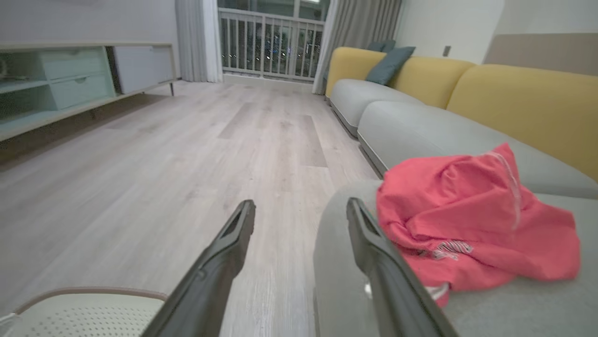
depth gap the surface at (100, 325) vs the clothing seen at (462, 219) (inches):
7
lens-to-low cabinet seen at (56, 84) distance (inches):
47
direct distance the clothing seen at (462, 219)–the surface at (65, 175) (inches):
58
distance the balcony railing seen at (266, 42) to the surface at (331, 104) (inches):
77
depth order the balcony railing seen at (266, 42) vs the surface at (530, 219) - farther:
balcony railing seen at (266, 42)
the low cabinet seen at (56, 84) to the surface at (100, 325) dist (inches):
54
range the surface at (43, 185) to the surface at (530, 219) (inches):
61
Euclidean the surface at (141, 26)–the surface at (436, 134) (inches):
120
